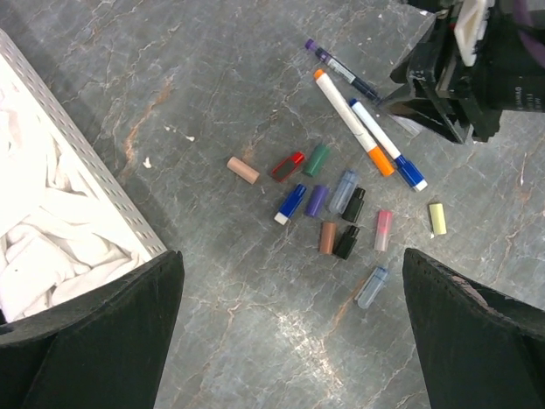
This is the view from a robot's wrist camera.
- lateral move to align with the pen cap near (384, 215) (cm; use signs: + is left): -9
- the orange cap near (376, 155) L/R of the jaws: right
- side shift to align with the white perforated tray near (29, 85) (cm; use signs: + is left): +21
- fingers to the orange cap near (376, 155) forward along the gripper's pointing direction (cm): 19
